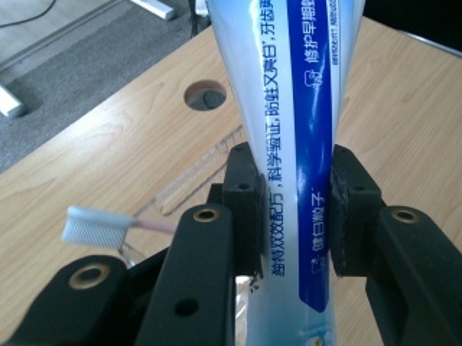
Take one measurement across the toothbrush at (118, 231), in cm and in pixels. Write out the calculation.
True size ~ 1.6 cm
Endpoints: (116, 248), (122, 215)
Size in pixels = sqrt((122 - 116)**2 + (248 - 215)**2) = 34 px
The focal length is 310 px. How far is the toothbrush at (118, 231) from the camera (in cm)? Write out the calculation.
Distance from the camera = focal length * true size / size in pixels = 310 * 1.6 / 34 = 14.6 cm
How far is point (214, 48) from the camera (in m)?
0.401
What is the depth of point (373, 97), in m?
0.362
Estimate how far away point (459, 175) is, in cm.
31.1
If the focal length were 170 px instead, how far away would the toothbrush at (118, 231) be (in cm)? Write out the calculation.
Distance from the camera = focal length * true size / size in pixels = 170 * 1.6 / 34 = 8.0 cm
